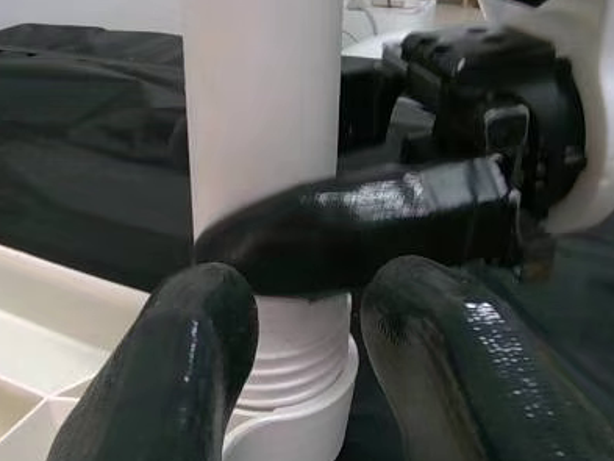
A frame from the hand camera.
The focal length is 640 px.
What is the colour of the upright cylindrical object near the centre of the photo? White
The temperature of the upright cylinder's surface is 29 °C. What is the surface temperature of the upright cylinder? 29 °C
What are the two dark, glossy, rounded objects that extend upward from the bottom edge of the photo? They appear to be the fingers of the gripper.
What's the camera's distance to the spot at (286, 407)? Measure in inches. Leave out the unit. 6.5
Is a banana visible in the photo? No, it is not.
